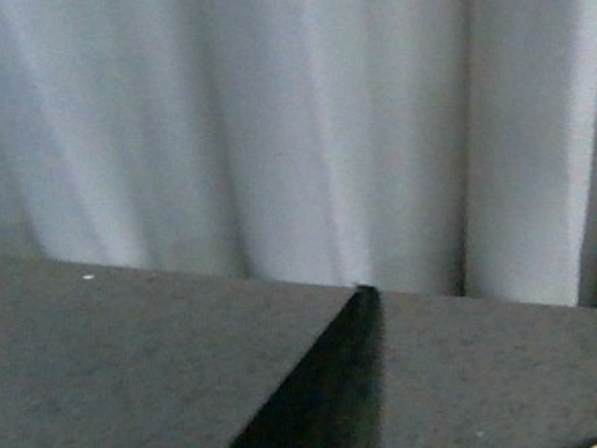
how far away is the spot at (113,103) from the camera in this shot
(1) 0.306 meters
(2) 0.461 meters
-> 2
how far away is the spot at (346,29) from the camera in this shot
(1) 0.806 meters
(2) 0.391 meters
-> 2
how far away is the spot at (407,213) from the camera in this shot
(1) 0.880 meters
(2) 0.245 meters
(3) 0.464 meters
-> 3
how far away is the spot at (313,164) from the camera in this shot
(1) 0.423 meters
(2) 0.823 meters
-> 1
